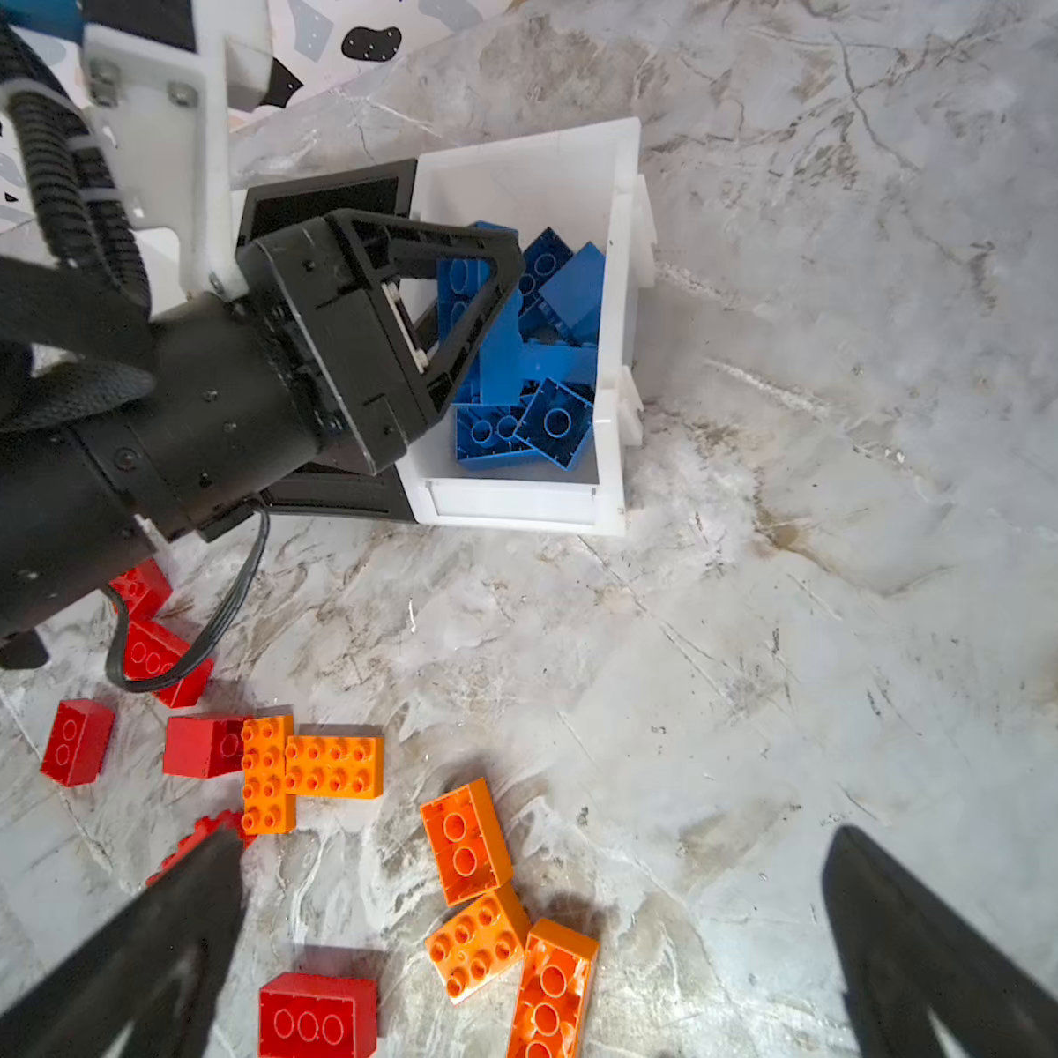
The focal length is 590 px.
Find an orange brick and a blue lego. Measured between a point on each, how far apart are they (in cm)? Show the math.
Orange brick: pixel (473, 945), depth: about 29.7 cm
Blue lego: pixel (555, 424), depth: about 29.0 cm
Gap in the image plane: about 24.7 cm
Depth gap = 29.7 - 29.0 = 0.7 cm
Distance = sqrt(gap in the image plane^2 + depth gap^2) = sqrt(24.7^2 + 0.7^2) = 24.7 cm
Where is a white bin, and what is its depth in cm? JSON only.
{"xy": [561, 182], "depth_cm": 31.1}
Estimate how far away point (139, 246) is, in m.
0.181
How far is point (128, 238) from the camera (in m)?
0.162
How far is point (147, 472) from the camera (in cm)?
15.9
